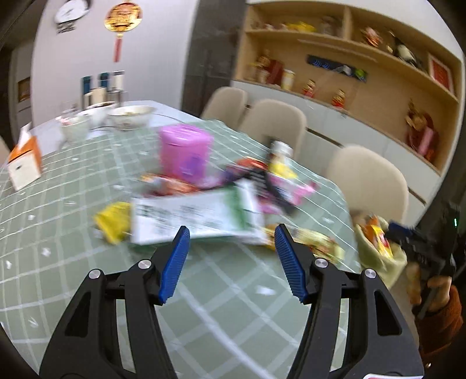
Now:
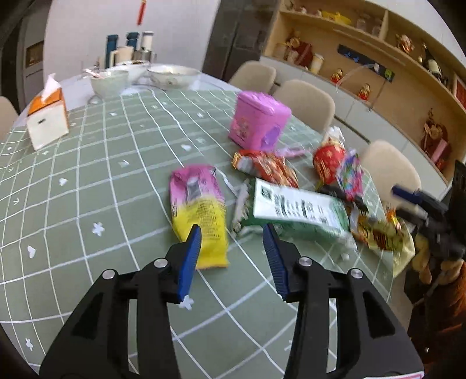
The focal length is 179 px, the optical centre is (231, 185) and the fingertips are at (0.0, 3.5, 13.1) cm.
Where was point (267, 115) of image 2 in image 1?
[181, 147]
